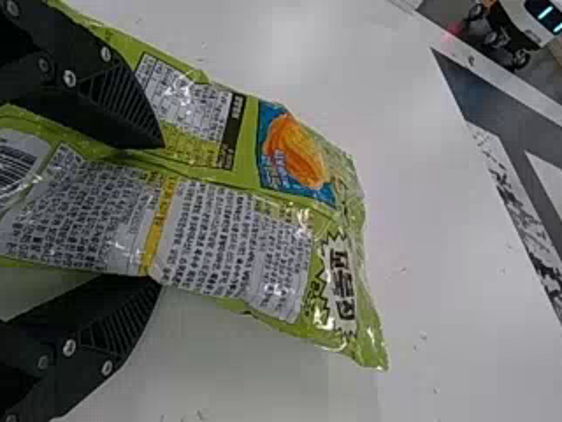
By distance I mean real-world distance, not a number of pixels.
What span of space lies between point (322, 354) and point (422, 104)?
0.381 m

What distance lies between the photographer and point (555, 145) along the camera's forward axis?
3.516 meters

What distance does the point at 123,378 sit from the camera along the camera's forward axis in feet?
0.558

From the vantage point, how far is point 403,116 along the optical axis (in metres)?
0.444

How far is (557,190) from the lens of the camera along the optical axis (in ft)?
9.486

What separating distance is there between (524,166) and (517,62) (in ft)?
6.515

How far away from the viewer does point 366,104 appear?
0.415 meters

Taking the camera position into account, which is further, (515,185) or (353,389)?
(515,185)

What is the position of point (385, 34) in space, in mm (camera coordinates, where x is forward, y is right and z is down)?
(558, 154, -261)

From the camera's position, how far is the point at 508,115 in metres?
3.220

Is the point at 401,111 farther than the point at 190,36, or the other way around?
the point at 401,111

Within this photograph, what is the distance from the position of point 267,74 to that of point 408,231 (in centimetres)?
19.0

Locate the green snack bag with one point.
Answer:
(257, 236)

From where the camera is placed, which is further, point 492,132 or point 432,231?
point 492,132

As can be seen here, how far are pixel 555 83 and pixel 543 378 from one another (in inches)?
242.06

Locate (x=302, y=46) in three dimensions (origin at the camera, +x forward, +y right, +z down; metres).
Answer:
(0.411, 0.024, -0.178)

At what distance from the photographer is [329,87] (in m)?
0.394

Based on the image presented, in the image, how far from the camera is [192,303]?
0.670 ft
